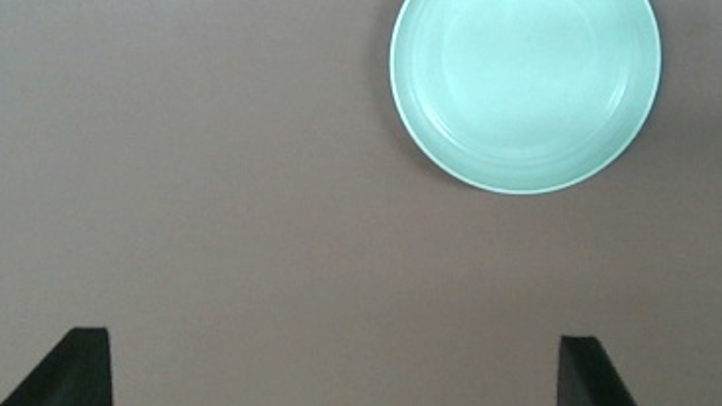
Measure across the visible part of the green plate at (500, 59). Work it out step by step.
Physical span ≈ 18.4 cm
Endpoints: (391, 59), (660, 59)
Apparent span = 660 − 391 = 269 px
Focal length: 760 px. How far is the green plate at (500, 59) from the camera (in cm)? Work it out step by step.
Distance = focal length × physical span / apparent span = 760 × 18.4 / 269 = 52.0 cm
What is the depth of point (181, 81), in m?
0.552
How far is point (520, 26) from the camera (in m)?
0.535
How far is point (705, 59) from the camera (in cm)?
53.5
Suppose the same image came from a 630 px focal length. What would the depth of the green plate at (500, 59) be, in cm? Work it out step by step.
Distance = focal length × physical span / apparent span = 630 × 18.4 / 269 = 43.1 cm
